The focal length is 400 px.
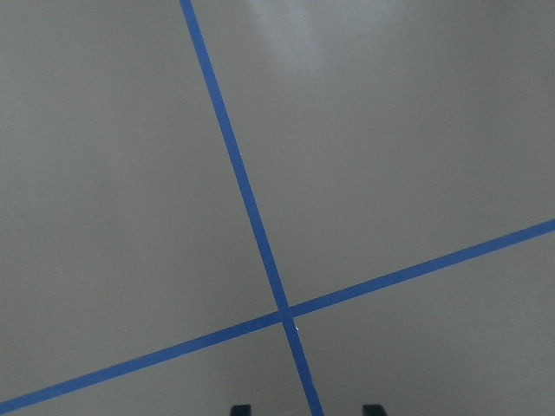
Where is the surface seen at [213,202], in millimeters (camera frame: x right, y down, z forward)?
(-58, -7, 365)

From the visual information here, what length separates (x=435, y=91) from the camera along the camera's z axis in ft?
1.225

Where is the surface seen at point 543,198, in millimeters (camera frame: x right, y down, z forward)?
(244, -10, 368)

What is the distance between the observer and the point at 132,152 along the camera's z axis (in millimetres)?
367

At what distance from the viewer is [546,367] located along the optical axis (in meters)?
0.358

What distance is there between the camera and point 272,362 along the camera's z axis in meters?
0.357

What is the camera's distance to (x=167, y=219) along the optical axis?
0.364 m

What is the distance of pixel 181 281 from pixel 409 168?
231mm

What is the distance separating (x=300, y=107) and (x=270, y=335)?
0.209 meters

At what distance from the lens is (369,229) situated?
1.197ft

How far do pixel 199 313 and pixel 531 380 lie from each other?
303 millimetres

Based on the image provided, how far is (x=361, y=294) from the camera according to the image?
0.361 m

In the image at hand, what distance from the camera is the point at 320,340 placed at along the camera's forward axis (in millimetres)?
358

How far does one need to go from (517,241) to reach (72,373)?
1.365 ft

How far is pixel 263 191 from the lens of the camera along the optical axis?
0.366 metres

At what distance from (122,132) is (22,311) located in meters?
0.184

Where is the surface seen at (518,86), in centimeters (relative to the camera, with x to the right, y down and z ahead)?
(22.5, -11.5, 37.4)

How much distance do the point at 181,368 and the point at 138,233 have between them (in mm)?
126
